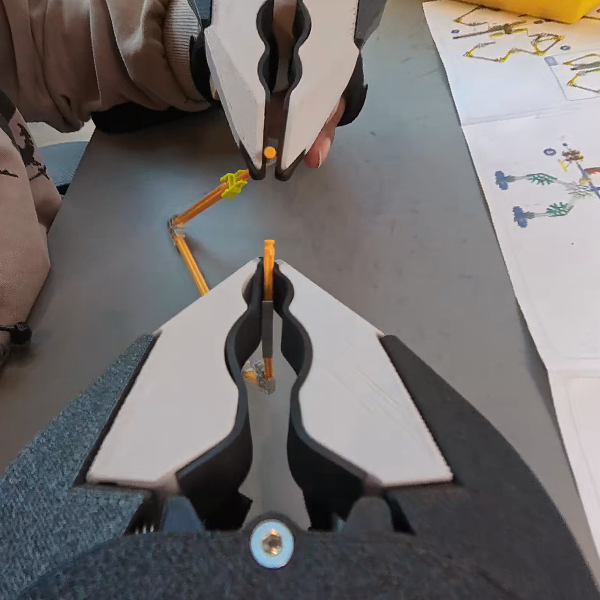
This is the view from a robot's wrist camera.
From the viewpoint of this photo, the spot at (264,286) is 5.1 inches away.
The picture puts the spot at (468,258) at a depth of 8.8 inches.
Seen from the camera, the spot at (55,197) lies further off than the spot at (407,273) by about 3.2 inches.
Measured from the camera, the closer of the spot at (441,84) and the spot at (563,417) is the spot at (563,417).
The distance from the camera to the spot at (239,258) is 9.8 inches.
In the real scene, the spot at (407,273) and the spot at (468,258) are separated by 1.4 inches, point to point.
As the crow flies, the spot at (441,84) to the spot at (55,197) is 13.0 inches.
